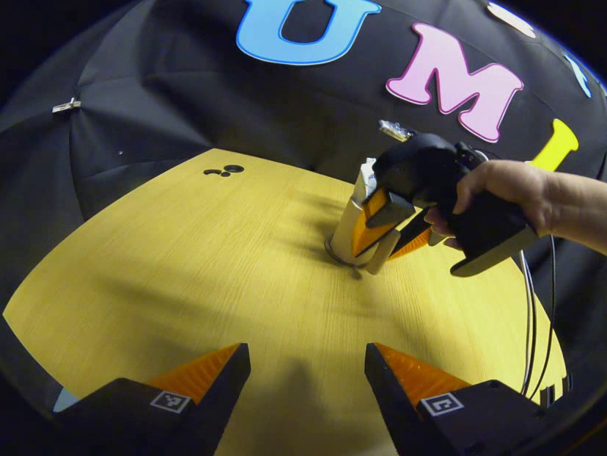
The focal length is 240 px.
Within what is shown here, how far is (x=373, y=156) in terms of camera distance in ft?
1.890

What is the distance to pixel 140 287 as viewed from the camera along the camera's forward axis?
0.769ft

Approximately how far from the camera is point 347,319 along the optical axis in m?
0.278

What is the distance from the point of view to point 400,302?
32.5 centimetres

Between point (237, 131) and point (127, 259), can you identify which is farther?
point (237, 131)

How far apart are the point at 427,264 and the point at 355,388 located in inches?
13.41

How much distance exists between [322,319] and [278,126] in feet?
1.705

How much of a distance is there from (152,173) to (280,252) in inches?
17.99

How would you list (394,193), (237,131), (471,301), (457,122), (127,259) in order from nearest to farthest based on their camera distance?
1. (394,193)
2. (127,259)
3. (471,301)
4. (457,122)
5. (237,131)

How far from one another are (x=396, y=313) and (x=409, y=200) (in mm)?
195

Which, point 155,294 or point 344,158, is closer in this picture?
point 155,294

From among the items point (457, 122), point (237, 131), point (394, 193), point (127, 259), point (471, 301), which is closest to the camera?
point (394, 193)

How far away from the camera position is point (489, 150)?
17.92 inches

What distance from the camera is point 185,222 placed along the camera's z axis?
14.05 inches

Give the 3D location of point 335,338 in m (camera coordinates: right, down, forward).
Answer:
(0.038, 0.150, 0.250)

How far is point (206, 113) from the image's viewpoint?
0.518 m

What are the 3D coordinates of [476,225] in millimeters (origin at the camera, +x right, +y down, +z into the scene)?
(143, -5, 156)

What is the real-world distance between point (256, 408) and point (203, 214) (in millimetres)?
343

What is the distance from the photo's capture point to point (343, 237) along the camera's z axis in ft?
1.173

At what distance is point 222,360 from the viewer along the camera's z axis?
114 millimetres

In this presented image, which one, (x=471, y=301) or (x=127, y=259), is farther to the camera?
(x=471, y=301)

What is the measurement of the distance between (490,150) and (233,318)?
72.1cm

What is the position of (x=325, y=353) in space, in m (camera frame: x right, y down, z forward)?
(0.024, 0.160, 0.230)
